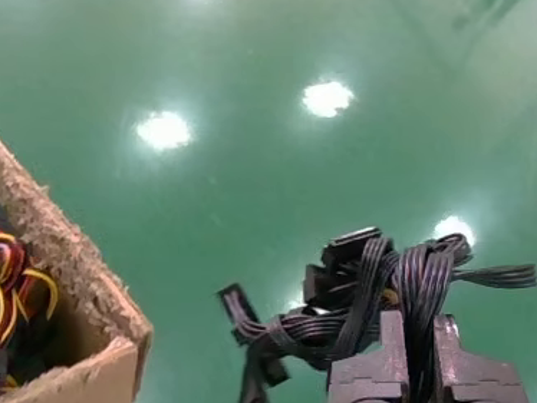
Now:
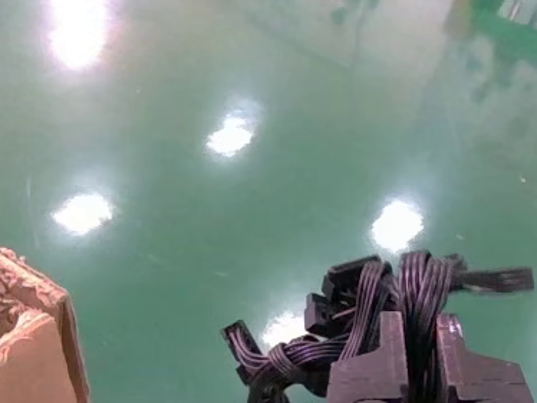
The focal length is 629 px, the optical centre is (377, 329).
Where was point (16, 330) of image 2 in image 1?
[107, 352]
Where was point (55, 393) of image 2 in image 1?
[121, 399]
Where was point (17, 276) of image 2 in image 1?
[119, 303]
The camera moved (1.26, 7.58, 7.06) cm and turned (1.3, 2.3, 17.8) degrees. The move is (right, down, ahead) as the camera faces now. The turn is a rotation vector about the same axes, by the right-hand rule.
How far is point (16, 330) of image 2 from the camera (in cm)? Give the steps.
Same point in image 1: (107, 352)
Lens distortion: small
Without the rotation = (107, 352) rotated by (-1.3, -2.3, -17.8) degrees = (99, 454)
Shift in y = 454 - 330 = 124 px
Pixels from centre = 454 - 329 = 125 px
Depth = (focal length * move down - pixels from centre * move ahead) / shift = (629 * 7.58 - 125 * 7.06) / 124 = (4767.82 - 882.5) / 124 = 3885.32 / 124 = 31.3 cm
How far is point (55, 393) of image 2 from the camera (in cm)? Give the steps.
Same point in image 1: (121, 399)
Lens distortion: small
Without the rotation = (121, 399) rotated by (-1.3, -2.3, -17.8) degrees = (127, 495)
Shift in y = 495 - 393 = 102 px
Pixels from centre = 495 - 329 = 166 px
Depth = (focal length * move down - pixels from centre * move ahead) / shift = (629 * 7.58 - 166 * 7.06) / 102 = (4767.82 - 1171.96) / 102 = 3595.86 / 102 = 35.3 cm
